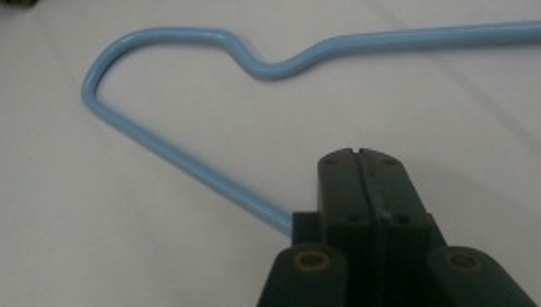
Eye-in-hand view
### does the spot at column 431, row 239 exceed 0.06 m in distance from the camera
yes

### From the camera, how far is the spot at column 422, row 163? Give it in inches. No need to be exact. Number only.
4

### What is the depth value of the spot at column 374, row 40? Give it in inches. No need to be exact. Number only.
5

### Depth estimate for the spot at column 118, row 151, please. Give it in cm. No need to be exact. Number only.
15

